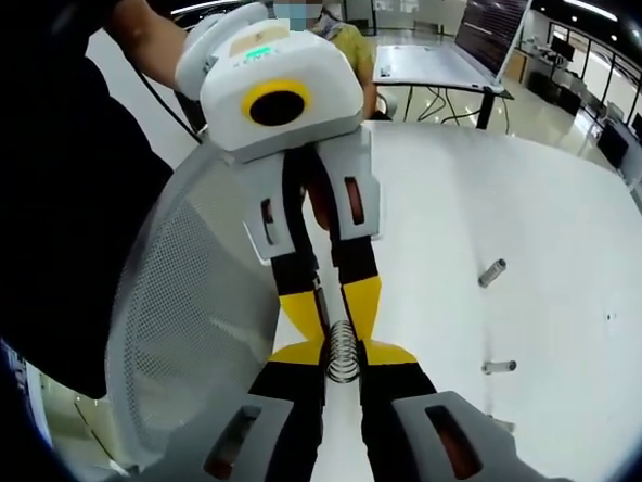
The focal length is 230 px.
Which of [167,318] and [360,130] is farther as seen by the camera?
[167,318]

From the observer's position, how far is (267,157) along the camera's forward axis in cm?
12.8

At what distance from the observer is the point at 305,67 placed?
0.214 ft

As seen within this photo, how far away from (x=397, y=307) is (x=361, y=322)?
15.9cm

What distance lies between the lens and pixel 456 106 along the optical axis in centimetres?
173.8

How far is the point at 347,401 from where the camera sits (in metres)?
0.213

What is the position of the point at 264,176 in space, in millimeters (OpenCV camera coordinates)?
(-34, -38, 129)

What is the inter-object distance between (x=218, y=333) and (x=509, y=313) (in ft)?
1.308

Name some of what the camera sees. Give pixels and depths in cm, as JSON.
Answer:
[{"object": "spring", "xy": [343, 351], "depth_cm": 11.3}]

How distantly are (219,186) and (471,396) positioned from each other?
1.399ft

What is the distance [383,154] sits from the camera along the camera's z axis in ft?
1.355

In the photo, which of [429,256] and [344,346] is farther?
[429,256]

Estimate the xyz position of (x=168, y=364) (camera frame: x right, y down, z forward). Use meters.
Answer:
(-0.185, 0.145, 0.200)

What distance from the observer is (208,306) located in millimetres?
273

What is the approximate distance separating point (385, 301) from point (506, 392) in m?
0.213

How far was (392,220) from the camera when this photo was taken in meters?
0.328

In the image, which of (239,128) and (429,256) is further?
(429,256)

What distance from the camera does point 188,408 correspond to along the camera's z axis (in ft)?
0.680
